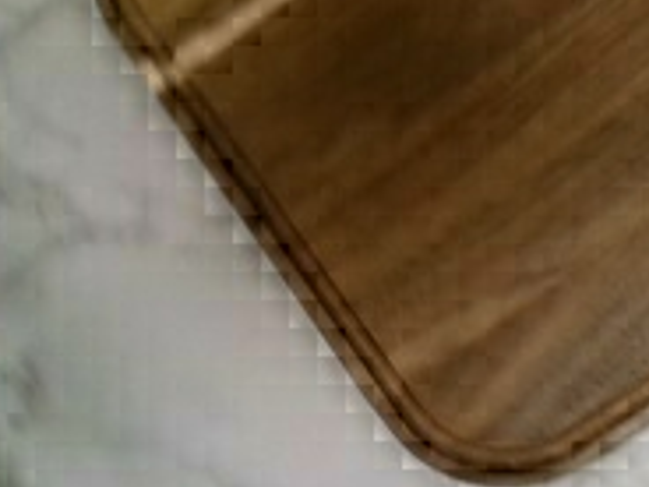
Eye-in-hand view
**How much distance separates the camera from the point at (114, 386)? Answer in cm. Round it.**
46 centimetres

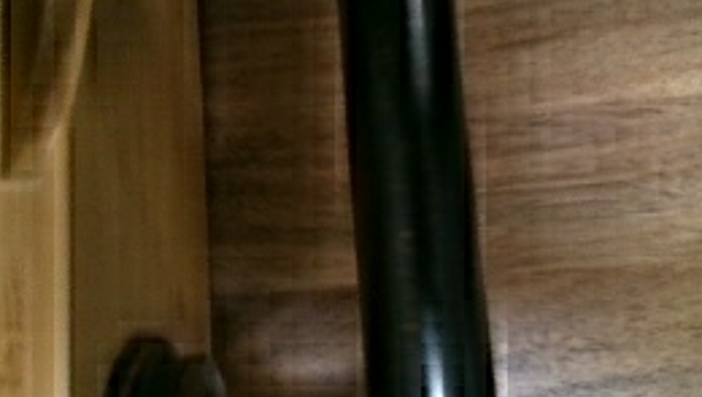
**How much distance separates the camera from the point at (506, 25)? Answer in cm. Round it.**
21 centimetres

